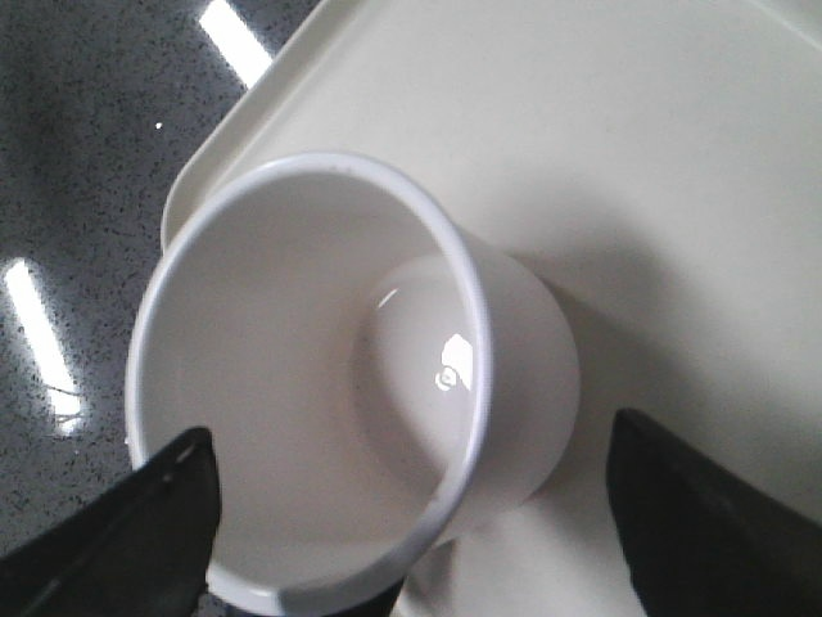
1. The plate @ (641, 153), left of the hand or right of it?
right
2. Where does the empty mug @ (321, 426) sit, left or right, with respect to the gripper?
left
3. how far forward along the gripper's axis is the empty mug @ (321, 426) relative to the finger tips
3.0 inches
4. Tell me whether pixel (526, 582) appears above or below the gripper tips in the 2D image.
below
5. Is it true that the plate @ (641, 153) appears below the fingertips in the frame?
no
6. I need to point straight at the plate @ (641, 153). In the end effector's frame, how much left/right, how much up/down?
2.6 inches right, 1.7 inches up
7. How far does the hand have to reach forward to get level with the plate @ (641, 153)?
3.8 inches
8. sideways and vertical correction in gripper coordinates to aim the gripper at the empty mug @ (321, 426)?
1.2 inches left, 1.6 inches down
